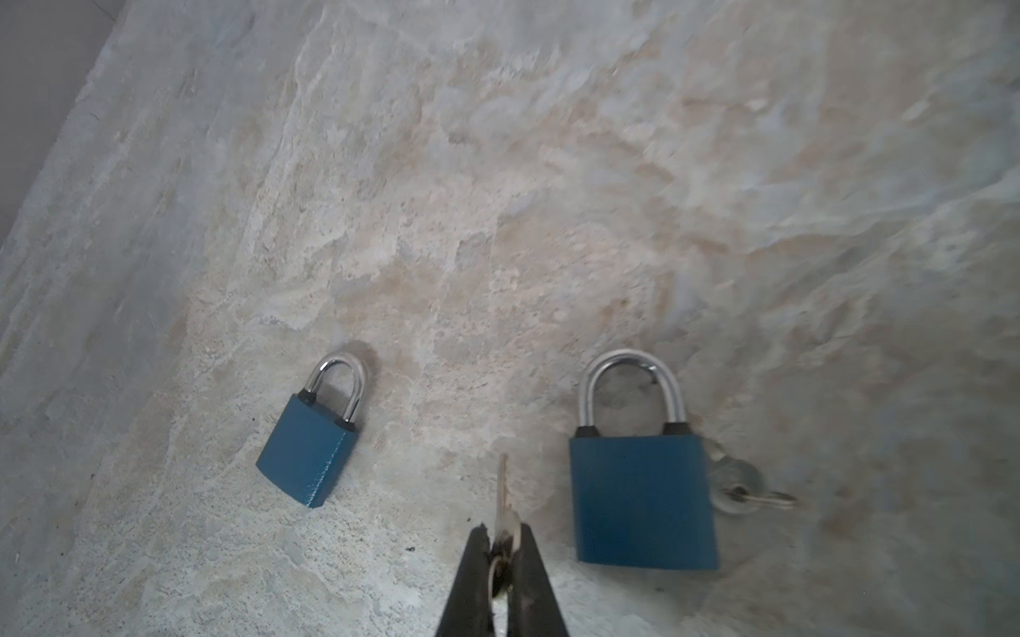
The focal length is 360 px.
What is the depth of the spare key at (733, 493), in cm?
12.4
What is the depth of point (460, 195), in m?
0.186
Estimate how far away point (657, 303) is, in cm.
14.8
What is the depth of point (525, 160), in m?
0.181
